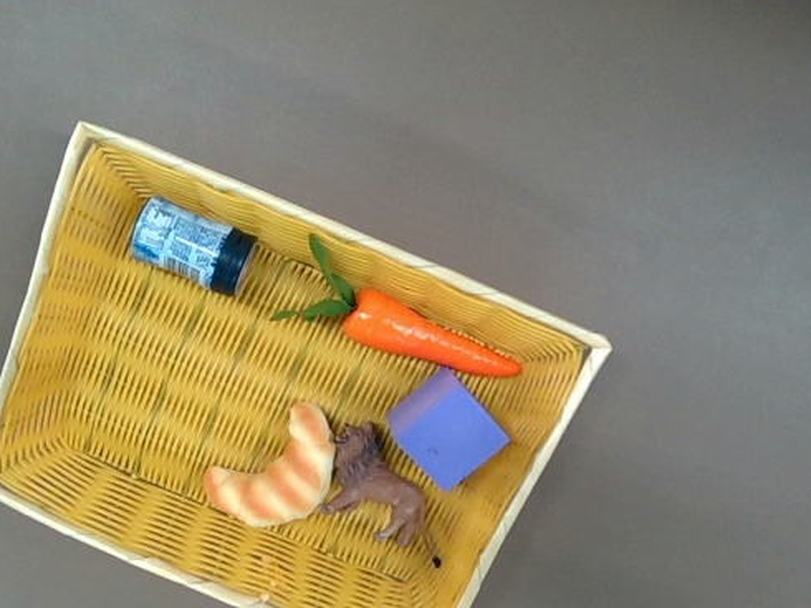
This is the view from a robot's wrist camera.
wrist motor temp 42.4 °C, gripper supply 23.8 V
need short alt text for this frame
assorted toys and a small jar in a wicker basket

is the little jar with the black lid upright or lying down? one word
lying

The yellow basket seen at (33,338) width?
38.0 centimeters

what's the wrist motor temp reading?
42.4 °C

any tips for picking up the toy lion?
grip gently around its torso, avoid the thin tail

